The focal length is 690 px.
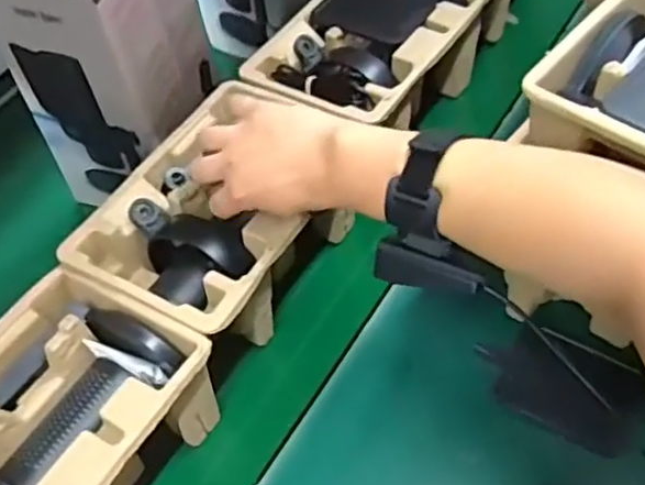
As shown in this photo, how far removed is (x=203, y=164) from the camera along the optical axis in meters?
0.51

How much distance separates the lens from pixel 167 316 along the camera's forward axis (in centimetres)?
47.5

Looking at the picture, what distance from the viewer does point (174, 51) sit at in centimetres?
61.5

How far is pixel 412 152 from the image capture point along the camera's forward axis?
0.40 m

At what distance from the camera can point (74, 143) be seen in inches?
25.70

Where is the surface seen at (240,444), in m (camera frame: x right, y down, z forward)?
(-0.068, 0.169, 0.556)

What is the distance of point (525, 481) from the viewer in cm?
48.0

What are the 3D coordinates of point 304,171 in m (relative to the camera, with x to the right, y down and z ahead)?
(-0.011, -0.043, 0.461)

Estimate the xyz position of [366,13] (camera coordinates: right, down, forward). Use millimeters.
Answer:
(42, -207, 680)

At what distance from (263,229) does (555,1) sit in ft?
1.64

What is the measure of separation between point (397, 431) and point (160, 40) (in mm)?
368

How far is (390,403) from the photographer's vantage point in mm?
518

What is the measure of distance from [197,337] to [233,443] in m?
0.14

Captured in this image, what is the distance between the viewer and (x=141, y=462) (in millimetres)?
512

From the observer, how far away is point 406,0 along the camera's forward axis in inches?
27.33
